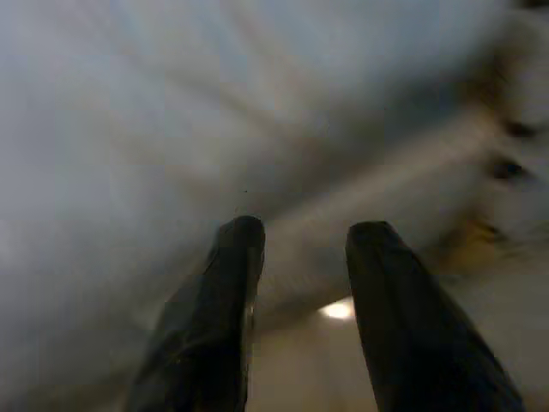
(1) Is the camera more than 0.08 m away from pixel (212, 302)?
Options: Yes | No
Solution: No
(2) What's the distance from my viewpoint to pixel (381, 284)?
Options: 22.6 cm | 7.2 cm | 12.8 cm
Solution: 7.2 cm
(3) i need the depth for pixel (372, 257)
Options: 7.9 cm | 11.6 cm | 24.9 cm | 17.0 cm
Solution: 7.9 cm
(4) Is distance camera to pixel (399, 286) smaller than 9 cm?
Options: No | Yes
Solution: Yes
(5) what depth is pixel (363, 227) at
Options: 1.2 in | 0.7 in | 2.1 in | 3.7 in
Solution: 3.7 in
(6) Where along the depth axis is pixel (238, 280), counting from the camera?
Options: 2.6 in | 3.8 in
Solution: 2.6 in
